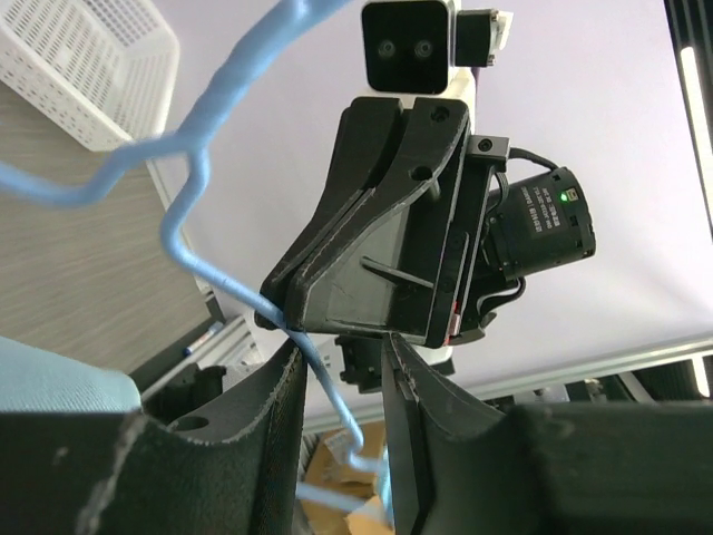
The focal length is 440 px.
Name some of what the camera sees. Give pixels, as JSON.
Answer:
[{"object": "hanger", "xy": [171, 233]}]

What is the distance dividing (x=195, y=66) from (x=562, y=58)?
27.28 inches

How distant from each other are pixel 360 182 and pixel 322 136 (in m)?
0.73

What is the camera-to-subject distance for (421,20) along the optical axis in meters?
0.19

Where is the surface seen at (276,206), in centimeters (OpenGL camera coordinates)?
(-16.9, 13.2, -91.4)

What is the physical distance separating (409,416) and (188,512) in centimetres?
4.1

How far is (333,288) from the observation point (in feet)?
0.44

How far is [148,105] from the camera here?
764 mm

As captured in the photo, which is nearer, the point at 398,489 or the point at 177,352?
the point at 398,489

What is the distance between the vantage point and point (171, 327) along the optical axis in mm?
775

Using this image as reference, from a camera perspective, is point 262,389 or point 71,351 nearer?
point 262,389

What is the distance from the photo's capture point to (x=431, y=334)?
17.8 cm

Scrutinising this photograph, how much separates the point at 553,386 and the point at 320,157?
667mm

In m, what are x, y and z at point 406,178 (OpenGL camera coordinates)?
(0.018, 0.033, -0.160)

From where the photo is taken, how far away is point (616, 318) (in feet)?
2.76

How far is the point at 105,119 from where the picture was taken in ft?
2.04

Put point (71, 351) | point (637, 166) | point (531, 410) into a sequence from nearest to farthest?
1. point (531, 410)
2. point (71, 351)
3. point (637, 166)

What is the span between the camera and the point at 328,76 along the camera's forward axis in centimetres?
82.6
